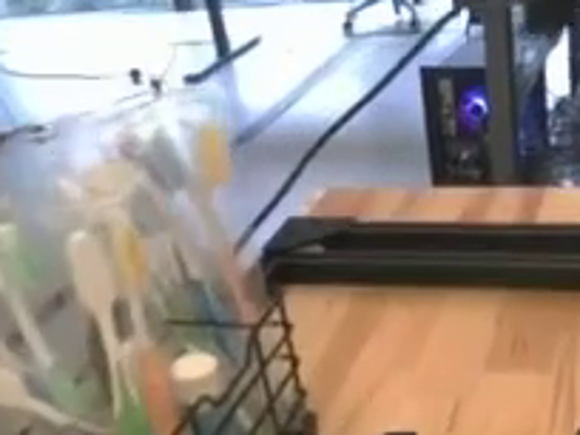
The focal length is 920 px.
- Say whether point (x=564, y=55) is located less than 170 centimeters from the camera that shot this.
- Nope.
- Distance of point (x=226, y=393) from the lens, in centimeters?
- 44 centimeters.
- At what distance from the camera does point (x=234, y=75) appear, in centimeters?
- 456 centimeters.
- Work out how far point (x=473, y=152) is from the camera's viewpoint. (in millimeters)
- 2555 millimeters.
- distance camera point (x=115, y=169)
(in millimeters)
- 431 millimeters.
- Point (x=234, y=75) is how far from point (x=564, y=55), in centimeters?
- 192 centimeters.
